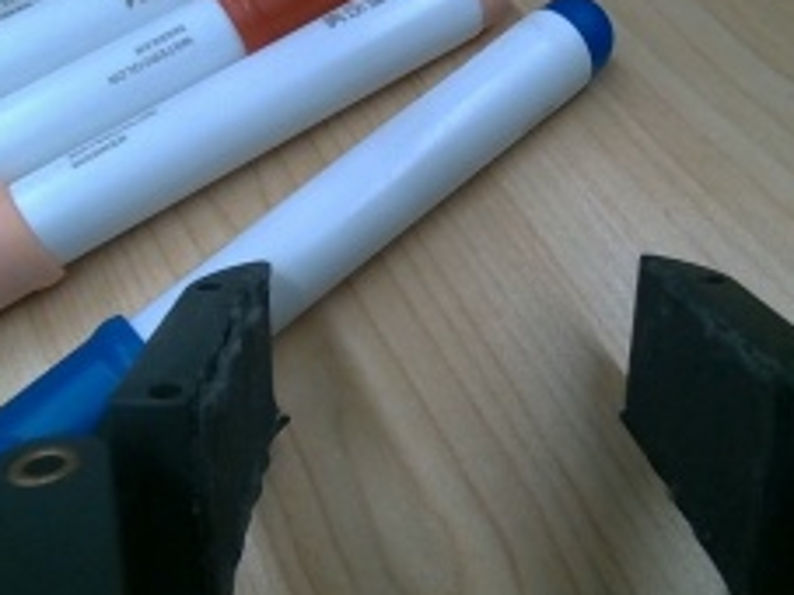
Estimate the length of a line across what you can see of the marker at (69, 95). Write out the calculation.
Real size ≈ 1.2 cm
Opposite edges: (57, 72), (89, 134)
Size in pixels = √((89 − 57)² + (134 − 72)²) = 70 px
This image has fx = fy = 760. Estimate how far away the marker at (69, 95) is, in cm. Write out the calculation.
Distance from the camera = focal length × real size / size in pixels = 760 × 1.2 / 70 = 13.0 cm
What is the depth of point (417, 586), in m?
0.099
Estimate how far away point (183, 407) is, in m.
0.063
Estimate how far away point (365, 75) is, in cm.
12.6
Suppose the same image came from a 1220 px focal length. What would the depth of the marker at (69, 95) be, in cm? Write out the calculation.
Distance from the camera = focal length × real size / size in pixels = 1220 × 1.2 / 70 = 20.9 cm
